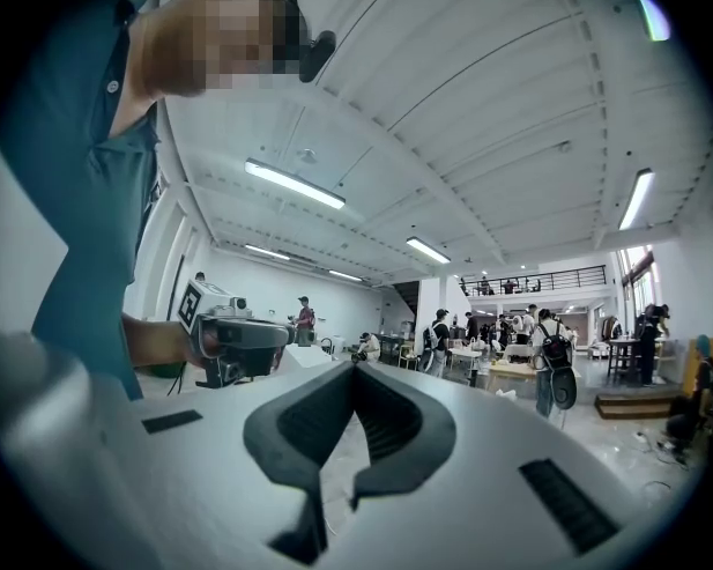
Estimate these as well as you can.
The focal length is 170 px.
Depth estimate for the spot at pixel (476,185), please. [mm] About 1599 millimetres.
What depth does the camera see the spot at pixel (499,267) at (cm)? 313.6 centimetres, roughly.
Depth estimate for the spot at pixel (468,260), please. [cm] Close to 289.3 centimetres.
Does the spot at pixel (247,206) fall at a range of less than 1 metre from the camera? No
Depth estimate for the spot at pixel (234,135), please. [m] Estimated at 1.280 metres.
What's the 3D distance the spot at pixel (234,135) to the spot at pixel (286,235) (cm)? roughly 260.2 centimetres
